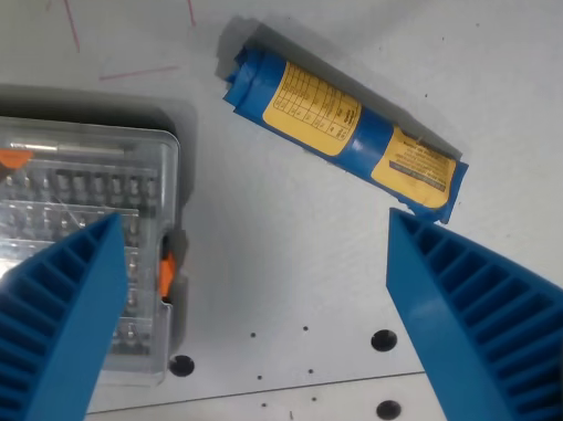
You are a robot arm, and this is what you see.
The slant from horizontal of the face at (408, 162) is 11 deg.
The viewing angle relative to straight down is 23 deg.
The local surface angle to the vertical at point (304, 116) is 79 deg.
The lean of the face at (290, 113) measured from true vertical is 74 deg.
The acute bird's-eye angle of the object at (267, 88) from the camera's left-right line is 31 deg.
